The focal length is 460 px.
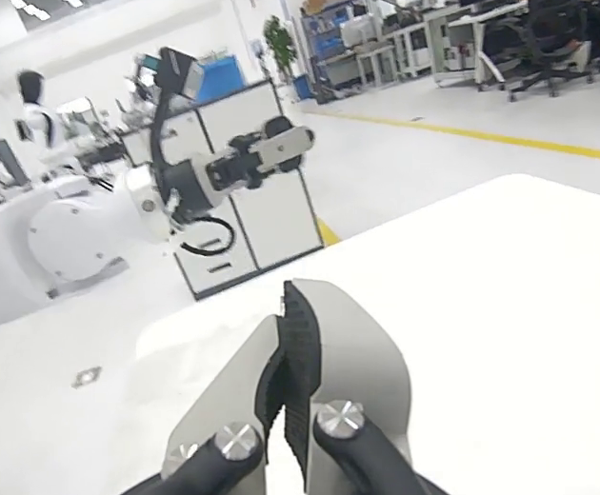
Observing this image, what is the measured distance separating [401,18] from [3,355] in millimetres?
5810

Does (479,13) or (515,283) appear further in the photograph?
(479,13)

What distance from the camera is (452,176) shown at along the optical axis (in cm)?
297.2

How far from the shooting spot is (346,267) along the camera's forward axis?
616 millimetres

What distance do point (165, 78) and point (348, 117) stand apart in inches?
221.09

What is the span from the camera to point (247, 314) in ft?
1.939

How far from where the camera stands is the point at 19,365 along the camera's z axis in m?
2.664

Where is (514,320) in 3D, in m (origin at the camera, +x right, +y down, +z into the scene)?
(0.190, 0.064, 0.404)

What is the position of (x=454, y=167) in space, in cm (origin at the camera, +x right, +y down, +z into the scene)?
(102.7, -51.8, 313.7)

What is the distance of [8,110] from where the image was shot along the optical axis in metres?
6.078

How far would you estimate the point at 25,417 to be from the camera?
2.031m

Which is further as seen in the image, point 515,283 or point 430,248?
point 430,248

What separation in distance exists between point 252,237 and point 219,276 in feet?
0.907

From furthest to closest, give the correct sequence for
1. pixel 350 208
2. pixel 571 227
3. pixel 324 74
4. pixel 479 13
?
pixel 324 74
pixel 479 13
pixel 350 208
pixel 571 227

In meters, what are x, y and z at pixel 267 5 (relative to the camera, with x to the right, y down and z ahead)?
(-0.421, -3.306, 6.631)

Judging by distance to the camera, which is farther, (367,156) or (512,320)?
(367,156)

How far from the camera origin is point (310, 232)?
2432 mm

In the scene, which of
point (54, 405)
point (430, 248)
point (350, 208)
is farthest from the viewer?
point (350, 208)

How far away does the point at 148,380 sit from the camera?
52.7cm

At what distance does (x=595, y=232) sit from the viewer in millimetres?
491

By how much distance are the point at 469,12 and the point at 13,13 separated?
5.629 m

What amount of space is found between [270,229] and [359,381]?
2.318 metres

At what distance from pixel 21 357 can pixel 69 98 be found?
14.992 ft
